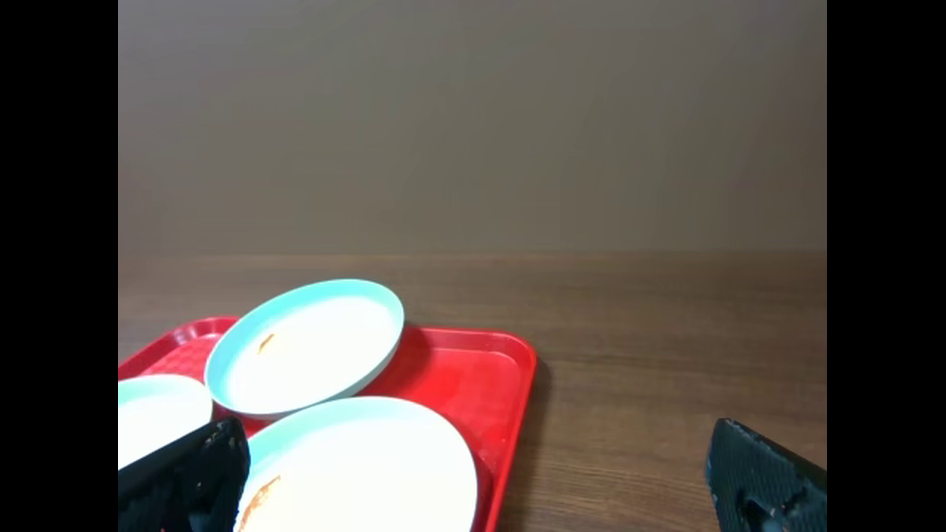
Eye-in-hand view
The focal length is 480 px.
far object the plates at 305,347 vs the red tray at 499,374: plates
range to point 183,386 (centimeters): 41.4
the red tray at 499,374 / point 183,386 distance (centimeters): 27.3
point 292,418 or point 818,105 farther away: point 818,105
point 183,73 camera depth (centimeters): 64.2
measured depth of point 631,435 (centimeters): 32.4
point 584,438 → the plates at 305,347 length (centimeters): 27.6
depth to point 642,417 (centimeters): 33.8
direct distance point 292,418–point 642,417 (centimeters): 25.3
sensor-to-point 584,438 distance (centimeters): 32.8
